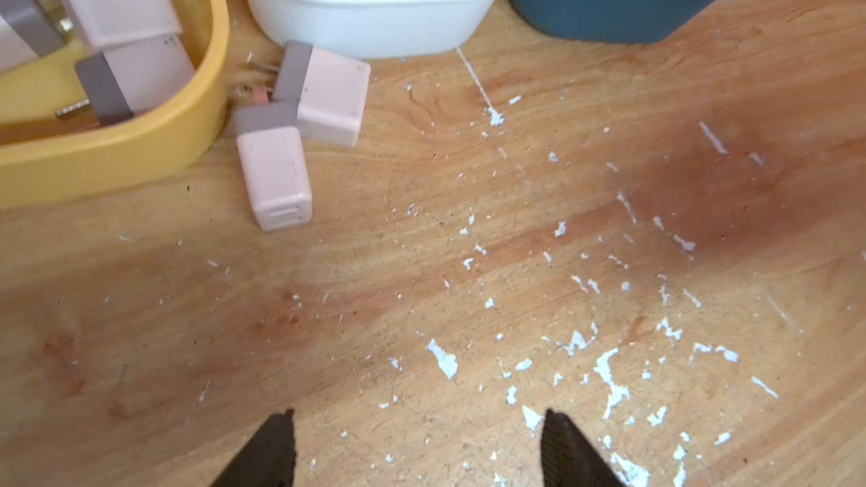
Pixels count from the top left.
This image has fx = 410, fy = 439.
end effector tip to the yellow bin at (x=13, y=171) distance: 154 millimeters
